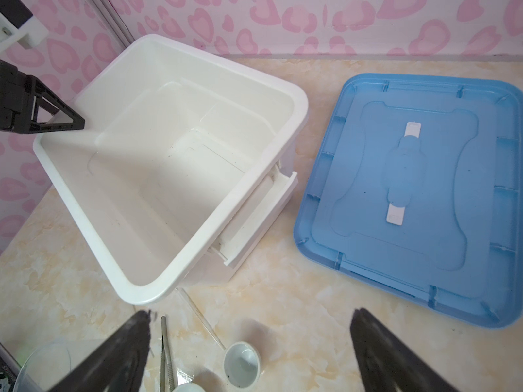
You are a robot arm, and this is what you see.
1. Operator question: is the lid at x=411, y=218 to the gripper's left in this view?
No
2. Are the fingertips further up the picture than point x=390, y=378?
Yes
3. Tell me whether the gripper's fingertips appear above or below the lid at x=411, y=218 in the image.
Below
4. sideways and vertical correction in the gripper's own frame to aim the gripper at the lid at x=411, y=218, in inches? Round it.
9 in right, 3 in down
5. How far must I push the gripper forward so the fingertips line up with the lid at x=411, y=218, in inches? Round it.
About 7 in
